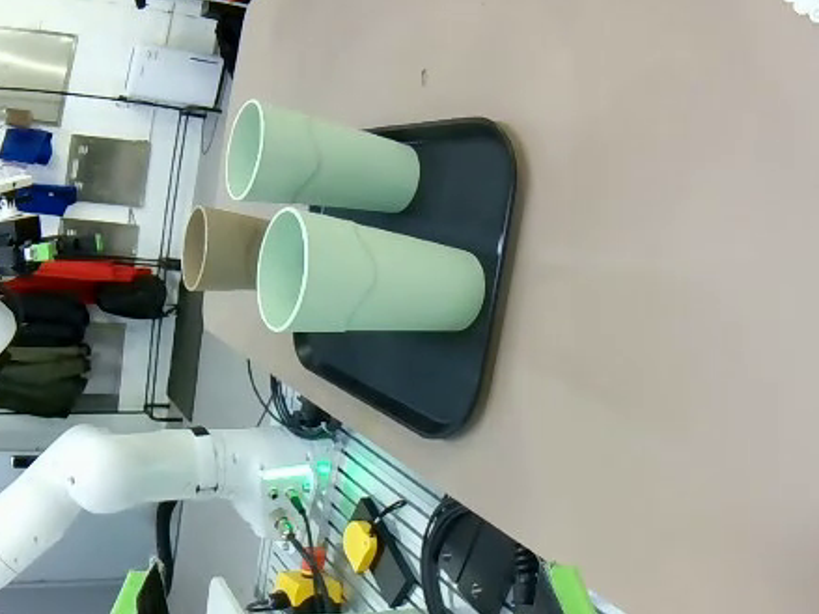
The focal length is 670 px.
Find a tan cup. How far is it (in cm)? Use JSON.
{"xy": [222, 243], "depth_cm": 62.6}
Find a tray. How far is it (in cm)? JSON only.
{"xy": [420, 377], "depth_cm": 58.8}
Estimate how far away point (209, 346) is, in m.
3.810
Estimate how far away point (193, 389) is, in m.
4.084
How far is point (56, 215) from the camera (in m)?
3.788
